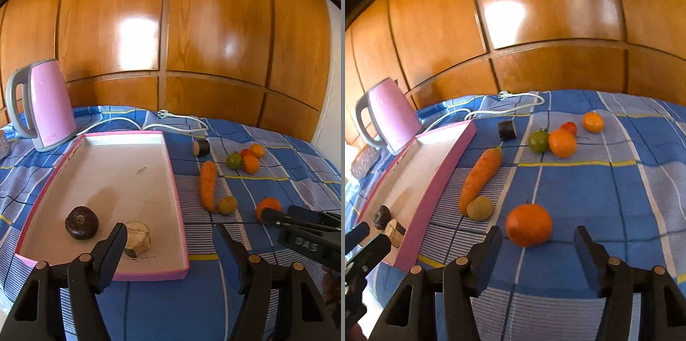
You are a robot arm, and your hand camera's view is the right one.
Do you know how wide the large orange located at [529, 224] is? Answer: 3.7 centimetres
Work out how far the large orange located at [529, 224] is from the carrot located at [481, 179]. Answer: 10.4 centimetres
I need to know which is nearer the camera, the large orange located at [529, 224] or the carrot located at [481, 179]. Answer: The large orange
